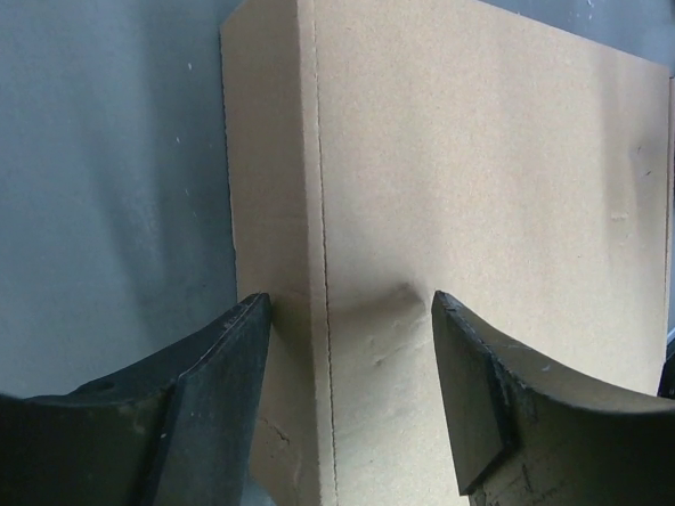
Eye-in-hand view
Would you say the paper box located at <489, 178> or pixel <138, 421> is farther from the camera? the paper box located at <489, 178>
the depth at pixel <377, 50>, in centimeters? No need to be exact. approximately 14 cm
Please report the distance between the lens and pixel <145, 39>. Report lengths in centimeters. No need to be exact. approximately 15 cm
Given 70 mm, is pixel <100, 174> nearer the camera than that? no
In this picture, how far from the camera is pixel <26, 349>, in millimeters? approximately 142 mm
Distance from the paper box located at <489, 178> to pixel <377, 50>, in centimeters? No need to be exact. approximately 7 cm
